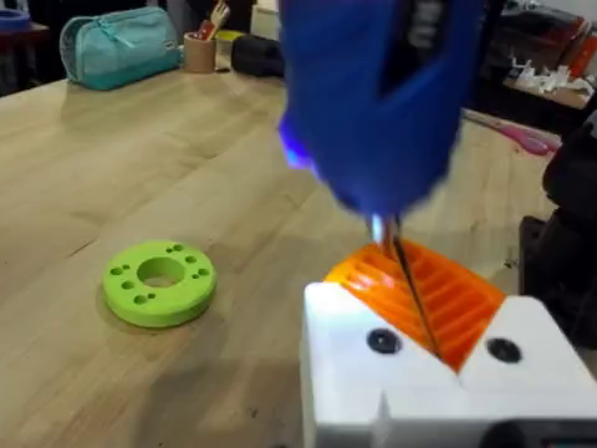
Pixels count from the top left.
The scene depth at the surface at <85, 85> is 67 centimeters.
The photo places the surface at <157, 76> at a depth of 76 centimeters.
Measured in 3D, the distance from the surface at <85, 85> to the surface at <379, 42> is 69 centimeters.
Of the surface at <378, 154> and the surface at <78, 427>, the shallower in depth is the surface at <378, 154>.
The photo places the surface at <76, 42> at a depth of 63 centimeters.
